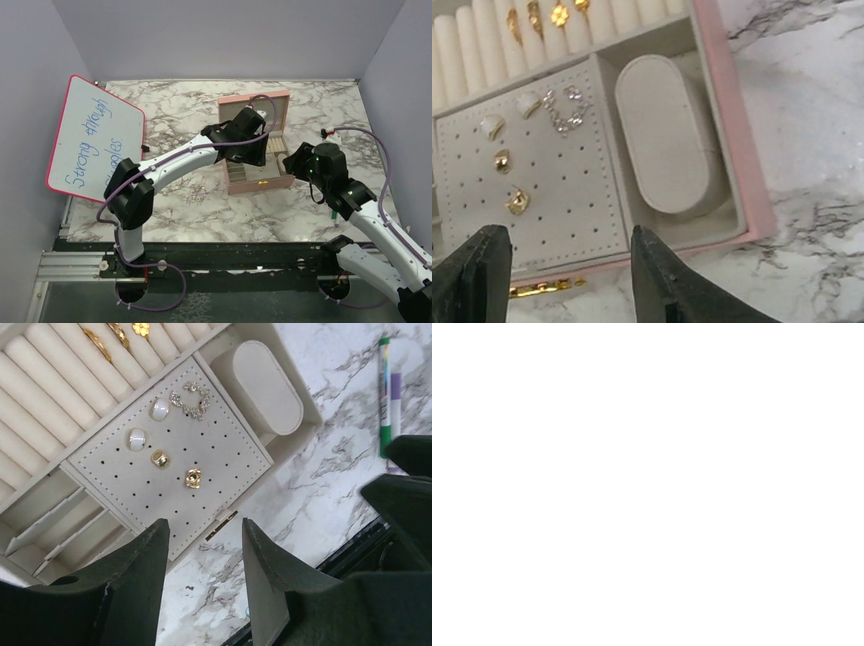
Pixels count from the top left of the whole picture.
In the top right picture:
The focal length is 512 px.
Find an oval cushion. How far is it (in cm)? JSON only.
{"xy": [667, 134], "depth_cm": 22.0}
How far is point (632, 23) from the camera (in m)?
0.251
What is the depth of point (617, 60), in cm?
25.6
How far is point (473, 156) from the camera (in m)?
0.277
